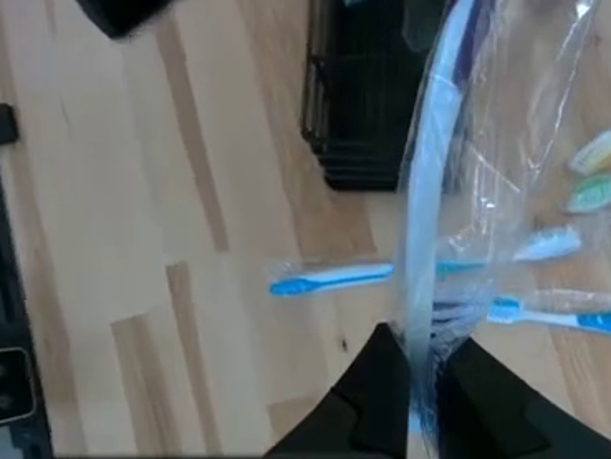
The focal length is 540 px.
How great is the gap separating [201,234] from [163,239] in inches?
1.01

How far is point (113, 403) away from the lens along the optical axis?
1.150 feet

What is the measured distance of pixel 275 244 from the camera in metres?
0.342

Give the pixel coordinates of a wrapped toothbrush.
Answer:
[421, 204]

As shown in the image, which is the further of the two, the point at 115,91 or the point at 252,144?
the point at 115,91

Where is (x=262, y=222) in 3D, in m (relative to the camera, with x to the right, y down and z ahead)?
(-0.026, -0.004, 0.346)

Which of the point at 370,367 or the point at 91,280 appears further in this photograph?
the point at 91,280

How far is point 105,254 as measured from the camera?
36.5cm

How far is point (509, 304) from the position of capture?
304 millimetres

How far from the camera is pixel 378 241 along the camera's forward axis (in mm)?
329

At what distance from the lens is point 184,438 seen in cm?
33.8

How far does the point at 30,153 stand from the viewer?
38.6 centimetres

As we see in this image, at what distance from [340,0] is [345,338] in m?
0.204

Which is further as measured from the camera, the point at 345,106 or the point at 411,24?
the point at 345,106

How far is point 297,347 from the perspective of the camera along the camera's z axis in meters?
0.331

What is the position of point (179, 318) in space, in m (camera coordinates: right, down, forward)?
(-0.078, 0.057, 0.349)

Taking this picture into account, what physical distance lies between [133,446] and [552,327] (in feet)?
0.879

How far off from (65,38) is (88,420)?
0.835 feet
